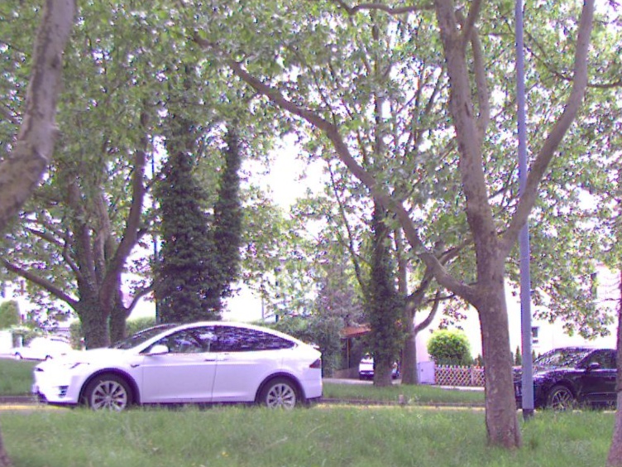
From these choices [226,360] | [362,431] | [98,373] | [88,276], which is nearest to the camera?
[362,431]

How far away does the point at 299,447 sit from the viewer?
8484 mm

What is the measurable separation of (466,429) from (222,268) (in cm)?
1989

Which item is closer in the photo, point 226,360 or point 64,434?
point 64,434

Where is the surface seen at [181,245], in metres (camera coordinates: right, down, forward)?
(-4.51, 0.43, 28.71)

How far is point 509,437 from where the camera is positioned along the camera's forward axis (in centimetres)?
1020

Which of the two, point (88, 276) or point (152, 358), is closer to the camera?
point (152, 358)

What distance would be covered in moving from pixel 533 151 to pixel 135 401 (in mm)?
7100

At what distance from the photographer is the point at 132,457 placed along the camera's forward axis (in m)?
7.24

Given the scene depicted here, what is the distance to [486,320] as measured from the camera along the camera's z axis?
1037cm

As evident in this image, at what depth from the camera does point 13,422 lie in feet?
30.5

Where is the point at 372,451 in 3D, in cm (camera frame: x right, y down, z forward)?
(70, 239, 908)

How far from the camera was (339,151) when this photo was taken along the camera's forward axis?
11552mm

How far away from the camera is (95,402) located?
35.3 ft

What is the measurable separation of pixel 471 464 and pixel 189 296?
70.5 ft

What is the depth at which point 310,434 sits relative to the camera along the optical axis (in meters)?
9.50

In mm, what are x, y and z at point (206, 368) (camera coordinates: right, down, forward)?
(-1749, 2158, 13471)

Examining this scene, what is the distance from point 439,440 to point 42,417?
4.91 m

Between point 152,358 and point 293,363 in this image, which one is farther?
point 293,363

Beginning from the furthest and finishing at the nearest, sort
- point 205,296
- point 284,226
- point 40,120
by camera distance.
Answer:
point 284,226, point 205,296, point 40,120

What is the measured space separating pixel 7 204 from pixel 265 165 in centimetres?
2941

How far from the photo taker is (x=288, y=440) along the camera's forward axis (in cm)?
867

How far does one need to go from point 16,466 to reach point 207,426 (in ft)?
11.7
